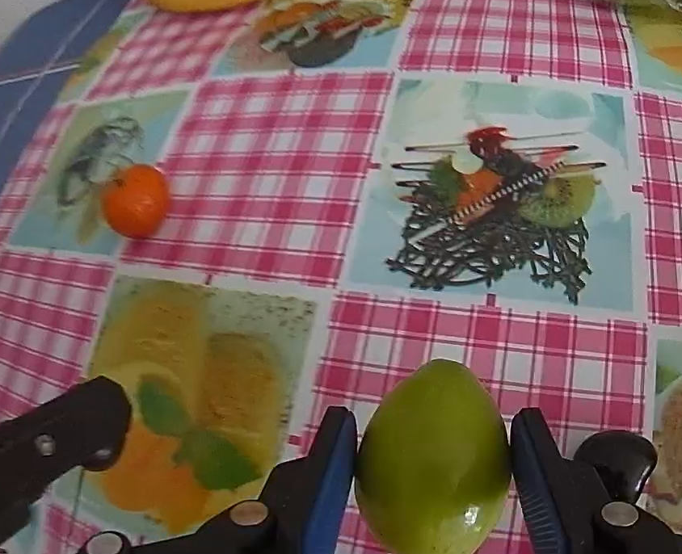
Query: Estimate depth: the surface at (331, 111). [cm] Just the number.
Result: 24.7
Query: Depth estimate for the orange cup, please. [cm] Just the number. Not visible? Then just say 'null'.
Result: null
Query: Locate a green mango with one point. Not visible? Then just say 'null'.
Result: (433, 472)
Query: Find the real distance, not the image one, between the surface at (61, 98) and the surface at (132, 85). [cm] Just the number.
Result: 9.3
